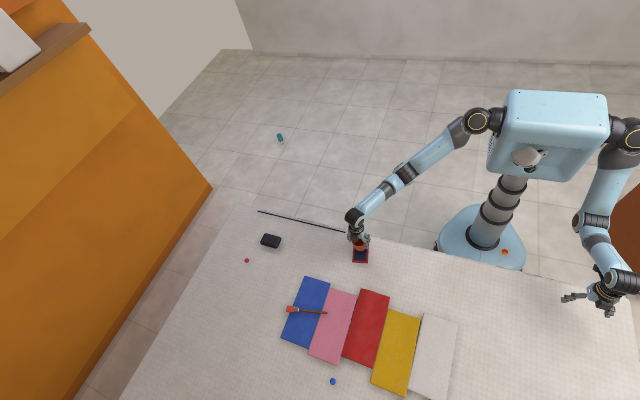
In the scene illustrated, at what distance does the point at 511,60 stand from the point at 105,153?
12.613 feet

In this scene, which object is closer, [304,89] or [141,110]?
[141,110]

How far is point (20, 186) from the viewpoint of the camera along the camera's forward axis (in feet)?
4.853

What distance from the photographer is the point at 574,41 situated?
2.809 m

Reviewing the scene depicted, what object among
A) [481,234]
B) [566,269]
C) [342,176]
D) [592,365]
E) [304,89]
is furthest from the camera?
[304,89]

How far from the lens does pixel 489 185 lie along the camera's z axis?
2.362 m

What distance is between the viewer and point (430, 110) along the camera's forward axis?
9.739ft

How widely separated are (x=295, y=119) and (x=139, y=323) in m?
2.392

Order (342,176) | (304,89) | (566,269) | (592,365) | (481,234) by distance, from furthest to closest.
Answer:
(304,89)
(342,176)
(566,269)
(481,234)
(592,365)

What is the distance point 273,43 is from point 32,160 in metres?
3.274

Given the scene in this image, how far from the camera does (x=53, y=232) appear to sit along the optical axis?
1.728 meters

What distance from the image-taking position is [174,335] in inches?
55.43

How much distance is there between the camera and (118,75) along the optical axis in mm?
1891

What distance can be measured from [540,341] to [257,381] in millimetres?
1136

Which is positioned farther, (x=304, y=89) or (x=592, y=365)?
(x=304, y=89)

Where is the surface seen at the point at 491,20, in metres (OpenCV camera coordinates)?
(1.700, -1.779, 2.908)

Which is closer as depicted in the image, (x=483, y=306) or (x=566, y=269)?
(x=483, y=306)

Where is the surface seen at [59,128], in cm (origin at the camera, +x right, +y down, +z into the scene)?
(-140.5, -38.6, 158.2)

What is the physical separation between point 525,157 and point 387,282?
29.92 inches

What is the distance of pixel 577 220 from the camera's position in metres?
1.142

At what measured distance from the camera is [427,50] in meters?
3.361

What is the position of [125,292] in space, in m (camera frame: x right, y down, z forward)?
(-1.485, 0.706, 2.240)

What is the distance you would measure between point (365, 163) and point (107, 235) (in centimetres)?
210.3
